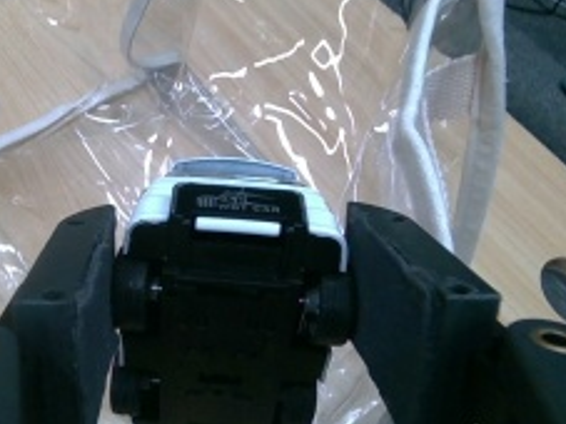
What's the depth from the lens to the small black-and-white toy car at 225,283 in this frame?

3.6 in.

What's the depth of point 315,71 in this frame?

16.2 in.

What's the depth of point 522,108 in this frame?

57.5 in.

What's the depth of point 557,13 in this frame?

67.0 in.

